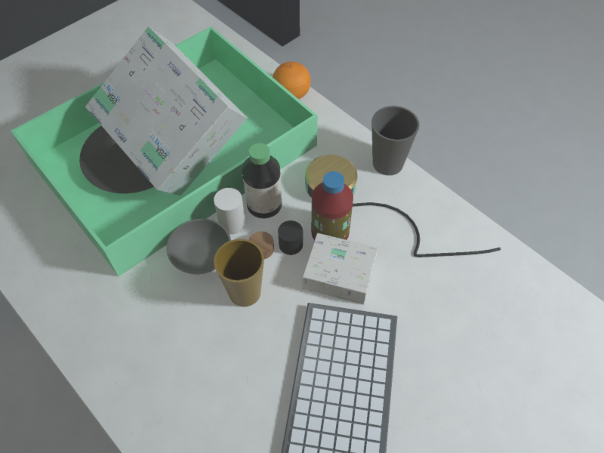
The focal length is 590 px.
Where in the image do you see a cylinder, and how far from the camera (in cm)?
(263,242), 89.8 cm

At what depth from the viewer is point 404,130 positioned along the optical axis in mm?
970

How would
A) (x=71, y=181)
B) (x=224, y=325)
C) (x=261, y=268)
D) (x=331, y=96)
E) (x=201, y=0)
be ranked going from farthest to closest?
(x=201, y=0) > (x=331, y=96) > (x=71, y=181) > (x=224, y=325) > (x=261, y=268)

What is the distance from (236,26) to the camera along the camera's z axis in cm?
263.5

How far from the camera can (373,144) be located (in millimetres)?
953

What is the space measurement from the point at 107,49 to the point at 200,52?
20.6 cm

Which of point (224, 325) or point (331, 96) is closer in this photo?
point (224, 325)

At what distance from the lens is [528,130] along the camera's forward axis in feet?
7.49

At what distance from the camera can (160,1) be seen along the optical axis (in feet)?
4.12

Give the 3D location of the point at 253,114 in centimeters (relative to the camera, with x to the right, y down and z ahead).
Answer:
(-8.9, -20.4, 107.0)

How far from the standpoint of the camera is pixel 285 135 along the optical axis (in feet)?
3.10

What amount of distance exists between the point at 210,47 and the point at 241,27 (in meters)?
1.61

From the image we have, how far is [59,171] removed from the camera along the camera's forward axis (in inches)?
39.34

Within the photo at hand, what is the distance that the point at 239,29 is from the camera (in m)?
2.62

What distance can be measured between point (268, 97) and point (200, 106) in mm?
208

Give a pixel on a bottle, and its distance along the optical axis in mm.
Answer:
(262,182), 870 mm

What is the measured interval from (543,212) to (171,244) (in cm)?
157.8

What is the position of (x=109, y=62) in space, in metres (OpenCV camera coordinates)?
(-0.378, -0.322, 1.152)

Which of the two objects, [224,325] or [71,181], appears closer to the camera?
[224,325]
